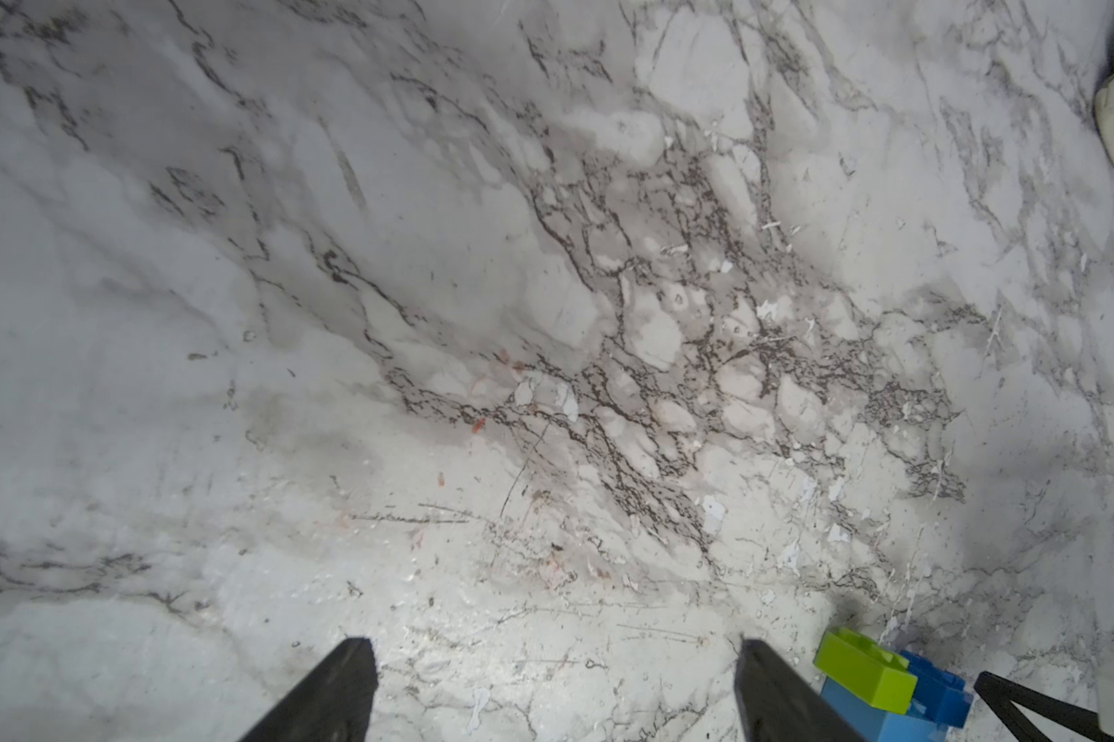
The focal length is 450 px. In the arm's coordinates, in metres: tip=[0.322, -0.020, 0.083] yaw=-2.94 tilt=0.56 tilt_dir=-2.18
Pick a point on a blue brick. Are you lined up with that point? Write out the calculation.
Blue brick: pixel (907, 735)
Spot straight below the gripper: (466, 537)
Offset right in the picture ≈ 0.218 m
Offset up in the picture ≈ -0.122 m
Picture right, in the arm's axes = (cos(yaw), sin(yaw)) = (cos(-2.94), sin(-2.94)) = (-0.980, -0.200)
Picture up, in the arm's axes = (-sin(yaw), cos(yaw)) = (0.200, -0.980)
Move = offset right × picture right + offset up × picture up = 0.218 × (-0.980, -0.200) + (-0.122) × (0.200, -0.980) = (-0.238, 0.076) m
Target = tip + move = (0.322, -0.020) + (-0.238, 0.076) = (0.084, 0.056) m
Distance to move = √((-0.238)² + 0.076²) = 0.250 m
Lined up (within 0.02 m)? 0.250 ≥ 0.02, so no
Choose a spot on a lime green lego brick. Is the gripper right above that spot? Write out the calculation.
Lime green lego brick: pixel (854, 660)
Spot straight below the gripper: (466, 537)
Offset right in the picture ≈ 0.194 m
Offset up in the picture ≈ -0.086 m
Picture right, in the arm's axes = (cos(yaw), sin(yaw)) = (cos(-2.94), sin(-2.94)) = (-0.980, -0.200)
Picture up, in the arm's axes = (-sin(yaw), cos(yaw)) = (0.200, -0.980)
Move = offset right × picture right + offset up × picture up = 0.194 × (-0.980, -0.200) + (-0.086) × (0.200, -0.980) = (-0.207, 0.045) m
Target = tip + move = (0.322, -0.020) + (-0.207, 0.045) = (0.115, 0.025) m
Distance to move = √((-0.207)² + 0.045²) = 0.212 m
Lined up (within 0.02 m)? 0.212 ≥ 0.02, so no
